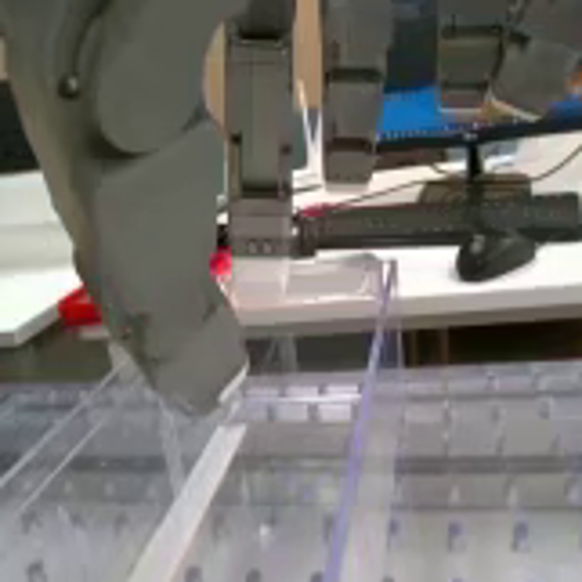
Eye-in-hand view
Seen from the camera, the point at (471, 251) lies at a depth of 57.2 centimetres.
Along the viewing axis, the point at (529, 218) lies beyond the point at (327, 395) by 38.7 centimetres.
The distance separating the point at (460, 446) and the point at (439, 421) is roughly 2.0 centimetres.
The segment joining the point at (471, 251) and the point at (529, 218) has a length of 16.6 centimetres.
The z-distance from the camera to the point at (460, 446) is 23.1 centimetres.
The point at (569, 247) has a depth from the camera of 60.0 centimetres.
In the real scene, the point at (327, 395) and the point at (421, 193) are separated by 71.1 centimetres, point to point.
